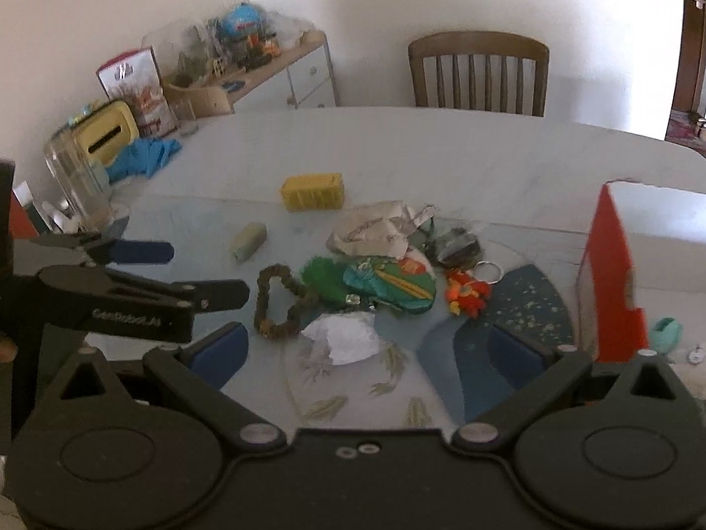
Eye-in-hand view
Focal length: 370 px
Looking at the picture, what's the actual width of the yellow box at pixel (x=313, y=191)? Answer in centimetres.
Around 5 cm
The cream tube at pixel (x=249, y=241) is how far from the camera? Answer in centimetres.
Around 39 cm
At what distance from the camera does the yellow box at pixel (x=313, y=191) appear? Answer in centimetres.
Around 43 cm
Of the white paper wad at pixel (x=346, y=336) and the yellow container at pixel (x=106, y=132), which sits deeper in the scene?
The yellow container
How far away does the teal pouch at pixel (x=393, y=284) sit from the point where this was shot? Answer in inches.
Around 12 in
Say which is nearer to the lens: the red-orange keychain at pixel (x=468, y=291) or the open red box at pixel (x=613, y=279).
The open red box
